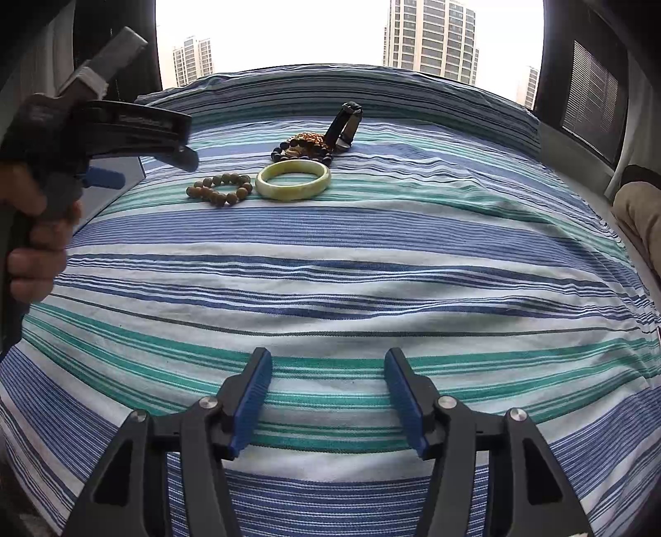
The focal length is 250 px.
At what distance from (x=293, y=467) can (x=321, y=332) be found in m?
0.070

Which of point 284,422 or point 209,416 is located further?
point 284,422

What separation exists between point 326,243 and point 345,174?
0.121 m

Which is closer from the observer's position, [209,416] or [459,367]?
[209,416]

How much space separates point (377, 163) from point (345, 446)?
289 millimetres

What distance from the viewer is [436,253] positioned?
0.173 m

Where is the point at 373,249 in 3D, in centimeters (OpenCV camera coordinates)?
(3.1, -2.4, 17.5)

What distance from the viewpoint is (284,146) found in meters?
0.299

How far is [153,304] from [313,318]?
0.363ft

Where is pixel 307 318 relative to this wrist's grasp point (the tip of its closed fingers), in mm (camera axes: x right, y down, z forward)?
(-12, -18, 8)

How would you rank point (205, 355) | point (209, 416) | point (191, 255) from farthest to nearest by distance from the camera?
point (191, 255)
point (205, 355)
point (209, 416)

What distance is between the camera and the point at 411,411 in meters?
0.076

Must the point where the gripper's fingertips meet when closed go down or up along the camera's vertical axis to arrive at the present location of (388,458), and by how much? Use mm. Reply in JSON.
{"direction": "down", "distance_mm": 39}

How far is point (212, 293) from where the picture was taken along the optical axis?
0.489ft

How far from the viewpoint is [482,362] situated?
11.7cm

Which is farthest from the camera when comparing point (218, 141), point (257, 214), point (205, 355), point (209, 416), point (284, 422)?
point (218, 141)

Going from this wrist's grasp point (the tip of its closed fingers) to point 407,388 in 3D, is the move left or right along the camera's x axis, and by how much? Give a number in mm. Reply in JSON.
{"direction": "right", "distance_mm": 28}

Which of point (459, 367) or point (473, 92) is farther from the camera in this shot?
point (473, 92)

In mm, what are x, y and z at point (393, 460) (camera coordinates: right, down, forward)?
(28, 76, 88)

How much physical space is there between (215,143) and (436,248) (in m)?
0.412

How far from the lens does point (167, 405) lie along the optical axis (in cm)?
9.9

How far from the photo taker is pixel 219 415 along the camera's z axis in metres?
0.070

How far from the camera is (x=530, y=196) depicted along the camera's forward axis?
266 mm

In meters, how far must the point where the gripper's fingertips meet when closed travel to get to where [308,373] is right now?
0.018

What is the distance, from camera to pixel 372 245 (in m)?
0.178

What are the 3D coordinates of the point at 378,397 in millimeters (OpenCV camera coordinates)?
(23, 53, 108)

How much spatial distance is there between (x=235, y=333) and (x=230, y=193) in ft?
0.558
